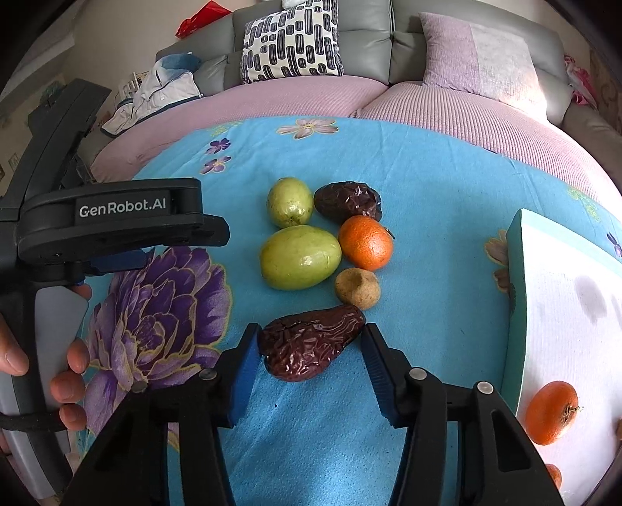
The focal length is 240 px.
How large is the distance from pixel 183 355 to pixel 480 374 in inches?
6.99

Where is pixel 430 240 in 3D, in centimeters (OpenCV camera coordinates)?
(8.8, -2.0, 15.8)

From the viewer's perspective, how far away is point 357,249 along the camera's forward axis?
5.37 inches

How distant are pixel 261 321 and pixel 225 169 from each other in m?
0.207

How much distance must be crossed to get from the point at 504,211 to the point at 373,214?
0.139 metres

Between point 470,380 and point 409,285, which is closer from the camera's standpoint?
point 470,380

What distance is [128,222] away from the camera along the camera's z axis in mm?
61

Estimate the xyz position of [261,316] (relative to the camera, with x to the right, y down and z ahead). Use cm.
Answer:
(-3.0, 3.0, 14.0)

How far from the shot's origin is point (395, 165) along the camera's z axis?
8.53 inches

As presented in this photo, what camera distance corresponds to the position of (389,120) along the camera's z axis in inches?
13.34

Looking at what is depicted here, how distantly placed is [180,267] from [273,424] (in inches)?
5.36

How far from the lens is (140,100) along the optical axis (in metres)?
0.838

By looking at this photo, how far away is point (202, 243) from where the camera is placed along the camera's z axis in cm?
12.6

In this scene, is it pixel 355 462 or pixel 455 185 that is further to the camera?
pixel 455 185

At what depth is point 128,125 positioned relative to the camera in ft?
3.010

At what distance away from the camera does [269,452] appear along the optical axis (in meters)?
0.093

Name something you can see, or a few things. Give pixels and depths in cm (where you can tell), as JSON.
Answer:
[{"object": "tray", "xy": [517, 272]}, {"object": "blue cloth", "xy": [428, 175], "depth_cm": 20.2}, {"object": "wrinkled brown date", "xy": [311, 340], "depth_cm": 10.5}]

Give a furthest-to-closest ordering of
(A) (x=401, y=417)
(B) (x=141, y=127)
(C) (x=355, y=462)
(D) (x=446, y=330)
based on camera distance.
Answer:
(B) (x=141, y=127), (D) (x=446, y=330), (C) (x=355, y=462), (A) (x=401, y=417)
